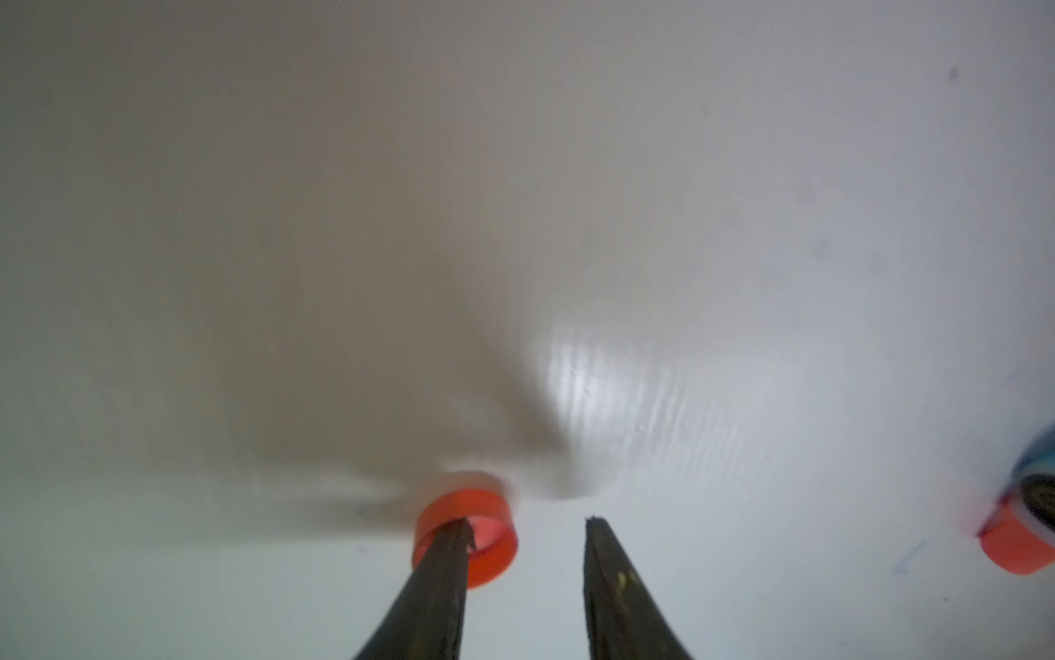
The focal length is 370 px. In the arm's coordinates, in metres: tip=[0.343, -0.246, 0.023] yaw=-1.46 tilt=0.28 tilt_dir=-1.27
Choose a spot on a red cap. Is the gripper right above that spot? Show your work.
Red cap: at (493, 562)
Where the gripper would land: (522, 524)
Gap right in the picture ≈ -0.009 m
Gap up in the picture ≈ -0.009 m
Picture right, in the arm's axes = (cos(yaw), sin(yaw)) = (cos(-1.46), sin(-1.46)) = (0.111, -0.994)
Picture up, in the arm's axes = (-sin(yaw), cos(yaw)) = (0.994, 0.111)
Move = gap right × picture right + gap up × picture up = -0.009 × (0.111, -0.994) + (-0.009) × (0.994, 0.111) = (-0.010, 0.008) m
New position = tip + move = (0.343, -0.246) + (-0.010, 0.008) = (0.333, -0.238) m
Length of the move = √((-0.010)² + 0.008²) = 0.013 m
Lined up (within 0.02 m)? 0.013 < 0.02, so yes
